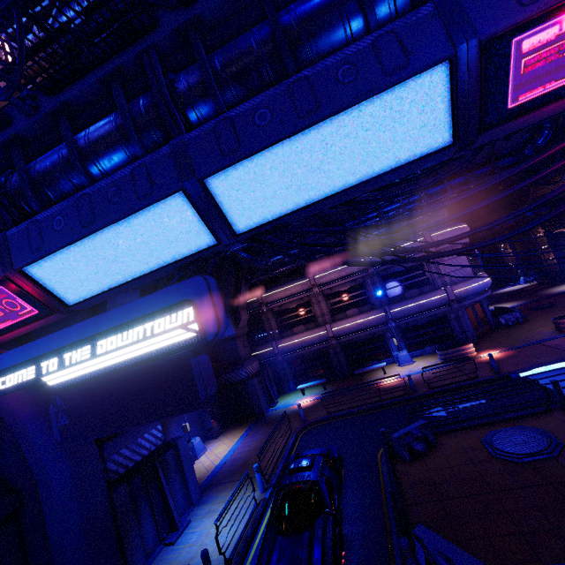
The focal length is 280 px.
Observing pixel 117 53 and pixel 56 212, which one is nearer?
pixel 117 53

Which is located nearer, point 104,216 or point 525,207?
point 525,207

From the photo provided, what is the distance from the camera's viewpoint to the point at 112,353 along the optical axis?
408 centimetres

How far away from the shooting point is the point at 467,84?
459 centimetres

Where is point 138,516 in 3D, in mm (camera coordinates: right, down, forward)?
(-4998, 8115, 9781)

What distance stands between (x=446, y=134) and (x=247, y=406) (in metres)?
21.3

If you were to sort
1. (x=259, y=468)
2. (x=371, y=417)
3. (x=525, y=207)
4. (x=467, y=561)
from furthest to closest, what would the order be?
(x=371, y=417)
(x=259, y=468)
(x=467, y=561)
(x=525, y=207)

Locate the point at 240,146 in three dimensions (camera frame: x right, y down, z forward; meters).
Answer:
(-0.77, -2.50, 5.18)

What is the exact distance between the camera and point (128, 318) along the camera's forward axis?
398 centimetres

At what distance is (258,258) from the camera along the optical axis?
18.7 meters

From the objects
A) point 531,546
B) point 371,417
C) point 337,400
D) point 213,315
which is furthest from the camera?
point 337,400

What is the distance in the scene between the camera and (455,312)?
22312 mm

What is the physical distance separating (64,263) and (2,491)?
7870 mm

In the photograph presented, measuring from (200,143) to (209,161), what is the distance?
16.8 inches

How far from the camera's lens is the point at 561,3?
4000 mm

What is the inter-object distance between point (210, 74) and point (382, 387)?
62.5ft

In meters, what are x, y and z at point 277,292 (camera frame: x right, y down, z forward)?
(-0.43, 0.91, 25.30)

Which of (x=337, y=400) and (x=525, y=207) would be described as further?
(x=337, y=400)

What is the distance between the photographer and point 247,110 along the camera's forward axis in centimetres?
517

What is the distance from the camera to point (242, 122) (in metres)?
5.19

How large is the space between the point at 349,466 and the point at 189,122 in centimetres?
1317

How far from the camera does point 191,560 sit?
906 centimetres

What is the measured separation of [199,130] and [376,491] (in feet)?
39.2
